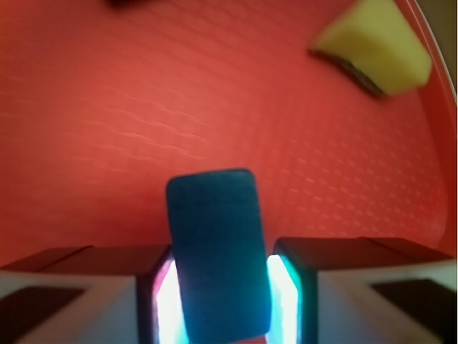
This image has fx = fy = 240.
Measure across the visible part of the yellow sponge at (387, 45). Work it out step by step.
Real size ≈ 3.9 cm
Endpoints: (353, 76), (410, 26)
Size in the image = sqrt((410 - 353)^2 + (76 - 26)^2) = 76 px
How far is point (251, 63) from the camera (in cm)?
11.7
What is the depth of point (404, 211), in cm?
15.1
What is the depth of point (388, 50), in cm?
10.8
